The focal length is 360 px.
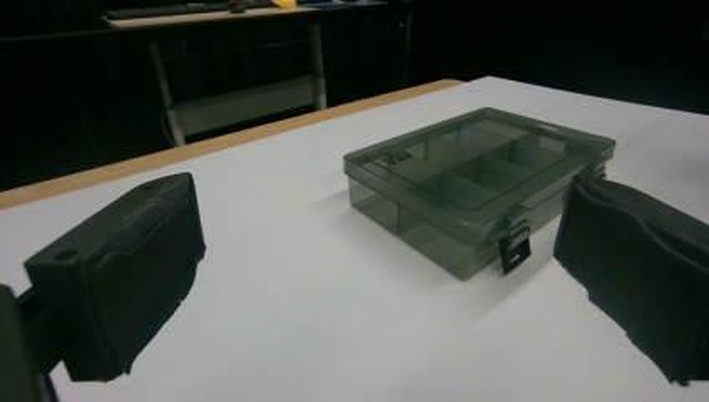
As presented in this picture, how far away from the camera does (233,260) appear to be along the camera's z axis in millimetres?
263

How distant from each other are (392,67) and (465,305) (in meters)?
2.443

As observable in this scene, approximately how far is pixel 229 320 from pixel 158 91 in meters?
1.831

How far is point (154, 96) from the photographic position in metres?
1.735

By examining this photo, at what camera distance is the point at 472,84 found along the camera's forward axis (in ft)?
2.167

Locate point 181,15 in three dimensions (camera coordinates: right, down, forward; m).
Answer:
(-0.545, -0.582, 1.132)

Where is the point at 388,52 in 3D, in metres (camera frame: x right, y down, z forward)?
(0.227, -0.989, 2.416)

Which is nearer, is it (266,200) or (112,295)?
(112,295)

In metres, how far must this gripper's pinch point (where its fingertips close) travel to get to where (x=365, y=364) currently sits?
0.120

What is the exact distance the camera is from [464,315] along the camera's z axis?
21.3 cm

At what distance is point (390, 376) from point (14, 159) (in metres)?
1.929

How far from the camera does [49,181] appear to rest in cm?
42.2

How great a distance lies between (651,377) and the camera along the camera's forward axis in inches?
6.97

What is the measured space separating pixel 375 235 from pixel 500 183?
113 mm

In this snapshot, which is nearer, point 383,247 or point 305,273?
point 305,273

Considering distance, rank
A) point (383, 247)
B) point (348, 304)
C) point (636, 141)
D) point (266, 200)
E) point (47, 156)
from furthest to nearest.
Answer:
point (47, 156), point (636, 141), point (266, 200), point (383, 247), point (348, 304)

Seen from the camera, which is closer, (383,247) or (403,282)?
(403,282)

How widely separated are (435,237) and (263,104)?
174.1 centimetres

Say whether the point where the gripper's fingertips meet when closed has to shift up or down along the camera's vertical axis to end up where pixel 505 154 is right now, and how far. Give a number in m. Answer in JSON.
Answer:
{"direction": "up", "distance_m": 0.037}

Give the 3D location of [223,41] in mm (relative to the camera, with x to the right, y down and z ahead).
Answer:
(-666, -810, 1828)

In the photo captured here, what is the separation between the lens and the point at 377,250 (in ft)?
0.879

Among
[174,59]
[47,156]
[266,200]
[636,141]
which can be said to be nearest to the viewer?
[266,200]

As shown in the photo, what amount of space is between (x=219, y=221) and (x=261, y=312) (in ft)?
0.374

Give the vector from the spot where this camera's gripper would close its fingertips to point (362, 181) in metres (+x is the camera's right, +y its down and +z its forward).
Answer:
(0.001, -0.011, 0.178)

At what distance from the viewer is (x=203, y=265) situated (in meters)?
0.259

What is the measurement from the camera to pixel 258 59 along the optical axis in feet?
6.332

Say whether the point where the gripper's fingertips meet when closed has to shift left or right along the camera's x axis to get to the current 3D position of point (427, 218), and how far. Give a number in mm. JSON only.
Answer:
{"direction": "right", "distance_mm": 43}
